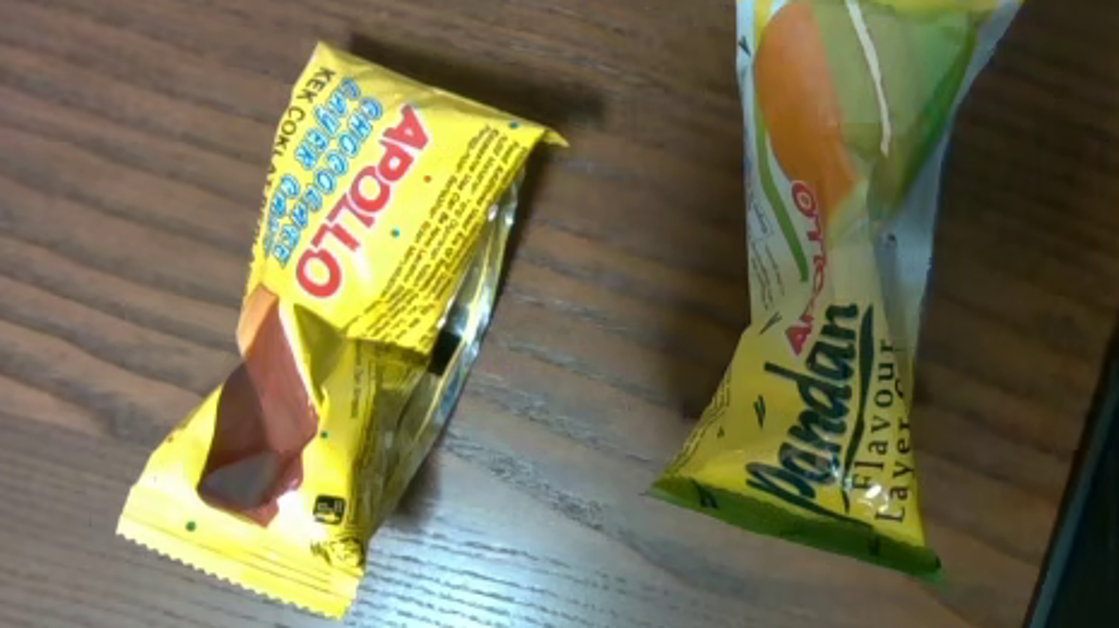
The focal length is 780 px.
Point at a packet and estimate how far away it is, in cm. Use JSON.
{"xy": [270, 484], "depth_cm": 15.1}
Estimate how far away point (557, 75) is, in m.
0.167
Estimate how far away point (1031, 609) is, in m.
0.180
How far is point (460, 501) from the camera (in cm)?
17.9
